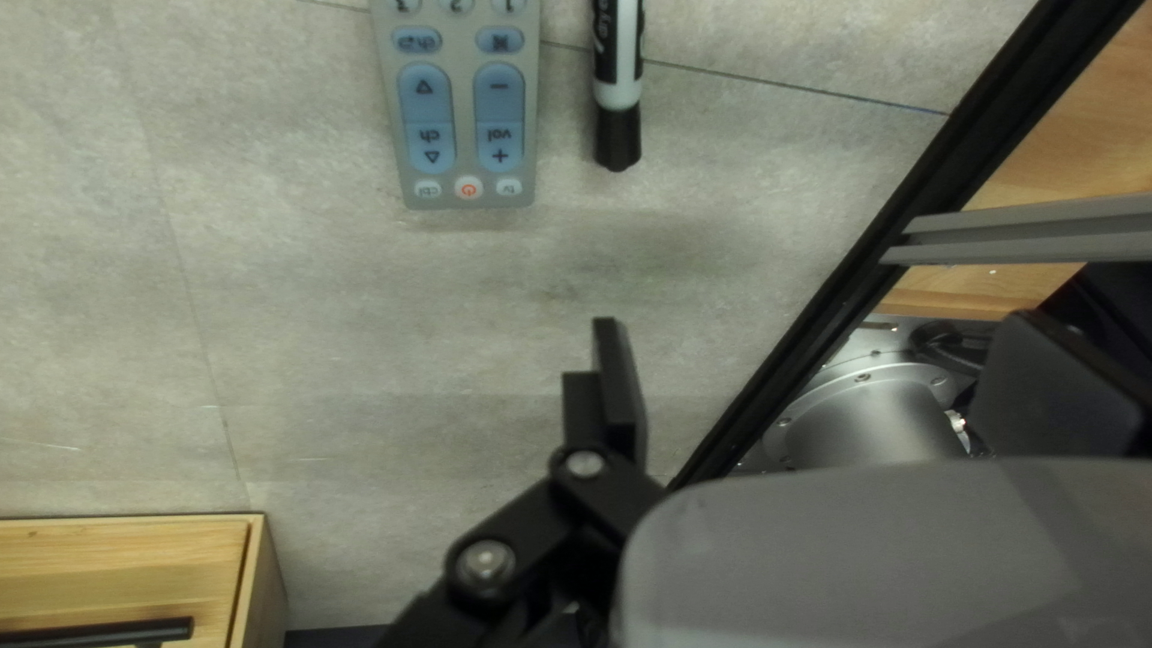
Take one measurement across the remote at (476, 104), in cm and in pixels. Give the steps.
Physical size ≈ 4.6 cm
Opposite edges: (388, 104), (537, 104)
Size in the image = 537 - 388 = 149 px
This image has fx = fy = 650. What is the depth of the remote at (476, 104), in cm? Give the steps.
Distance from the camera = focal length · physical size / size in the image = 650 · 4.6 / 149 = 20.1 cm
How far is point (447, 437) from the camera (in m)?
0.394
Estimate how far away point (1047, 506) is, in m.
0.076
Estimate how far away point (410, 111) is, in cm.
20.1
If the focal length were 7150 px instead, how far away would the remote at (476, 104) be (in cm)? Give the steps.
Distance from the camera = focal length · physical size / size in the image = 7150 · 4.6 / 149 = 220.7 cm
